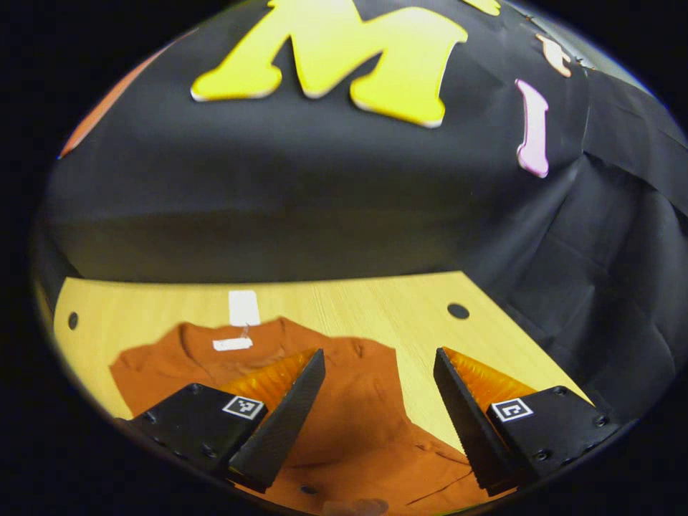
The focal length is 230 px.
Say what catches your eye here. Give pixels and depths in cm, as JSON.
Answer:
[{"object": "white tag", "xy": [243, 308], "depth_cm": 38.1}, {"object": "garment", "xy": [360, 423], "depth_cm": 21.0}, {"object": "wooden table", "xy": [388, 304], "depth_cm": 44.4}]

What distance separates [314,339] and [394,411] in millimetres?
171

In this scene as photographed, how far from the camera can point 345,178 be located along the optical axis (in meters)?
0.32

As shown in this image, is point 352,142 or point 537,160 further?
point 537,160

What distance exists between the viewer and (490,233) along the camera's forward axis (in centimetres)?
51.5

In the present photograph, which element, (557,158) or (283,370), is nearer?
(283,370)

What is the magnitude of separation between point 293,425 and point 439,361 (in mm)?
98

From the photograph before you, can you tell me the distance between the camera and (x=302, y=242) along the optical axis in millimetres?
385

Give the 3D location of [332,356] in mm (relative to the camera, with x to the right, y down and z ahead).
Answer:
(-23, 166, 315)

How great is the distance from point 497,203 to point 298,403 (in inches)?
22.67

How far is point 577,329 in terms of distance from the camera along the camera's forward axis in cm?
48.3

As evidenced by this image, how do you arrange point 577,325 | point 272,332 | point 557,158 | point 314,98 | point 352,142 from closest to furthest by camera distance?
point 314,98
point 352,142
point 272,332
point 557,158
point 577,325

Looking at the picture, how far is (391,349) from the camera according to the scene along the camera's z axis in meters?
0.34

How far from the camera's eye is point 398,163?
1.060 ft

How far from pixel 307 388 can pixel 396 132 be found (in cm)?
35.8

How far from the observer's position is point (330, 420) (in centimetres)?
21.3

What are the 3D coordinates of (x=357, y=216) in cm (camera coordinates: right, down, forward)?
(2.2, -7.8, 37.5)

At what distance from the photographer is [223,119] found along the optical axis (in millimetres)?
213
